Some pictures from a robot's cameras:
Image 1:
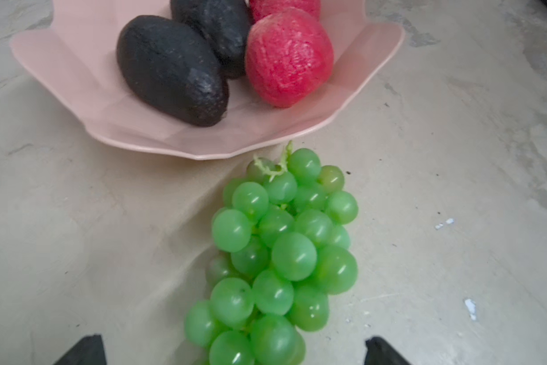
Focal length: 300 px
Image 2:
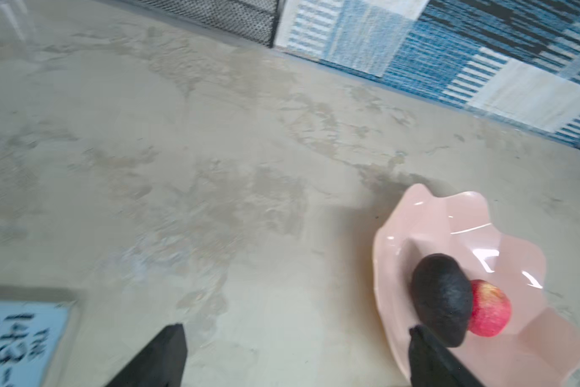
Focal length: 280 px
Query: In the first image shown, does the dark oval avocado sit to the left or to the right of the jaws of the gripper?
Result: Left.
